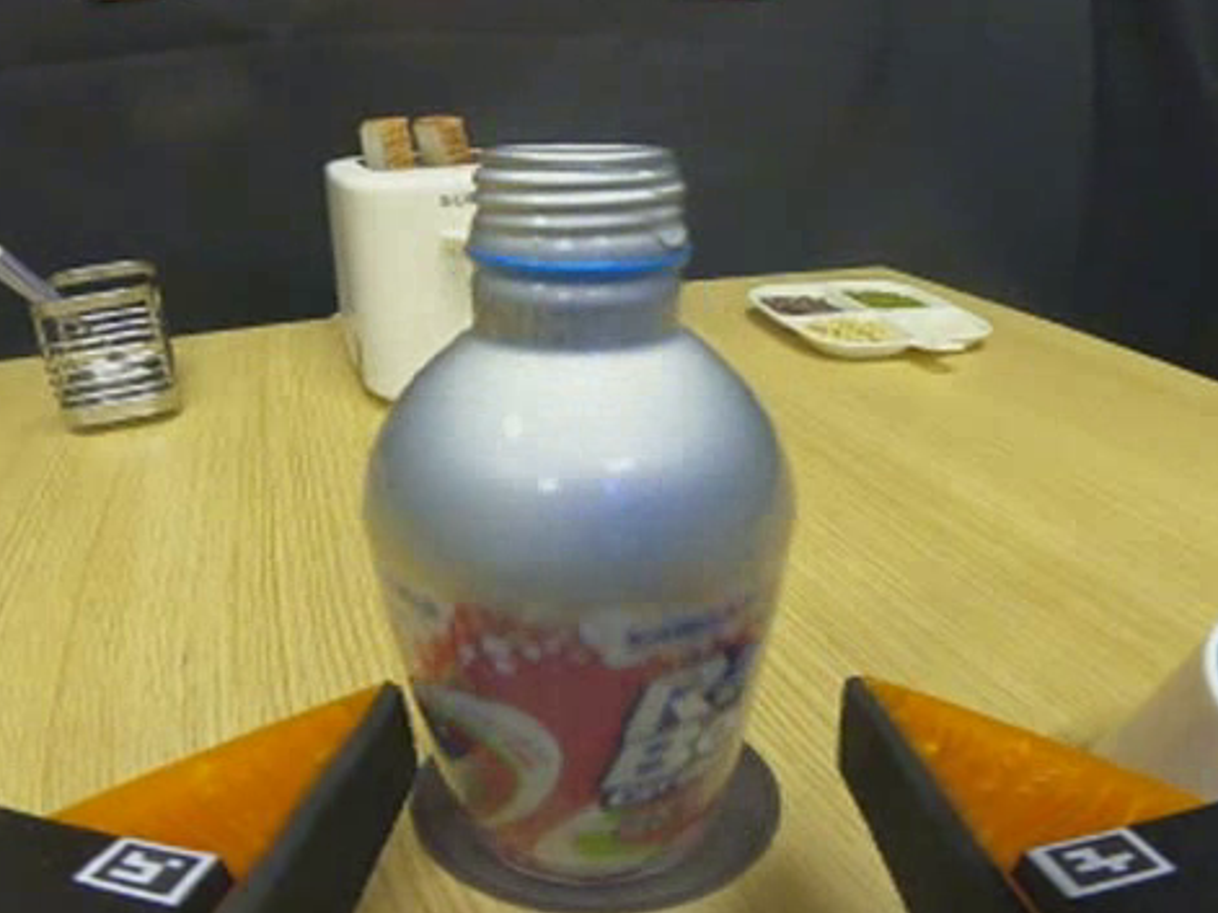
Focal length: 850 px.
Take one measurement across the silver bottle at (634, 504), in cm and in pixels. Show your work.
Physical size ≈ 5.9 cm
Edges: (379, 563), (787, 469)
Size in the image = sqrt((787 - 379)^2 + (563 - 469)^2) = 419 px
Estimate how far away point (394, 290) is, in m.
0.41
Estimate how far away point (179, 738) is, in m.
0.20
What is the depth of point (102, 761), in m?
0.18
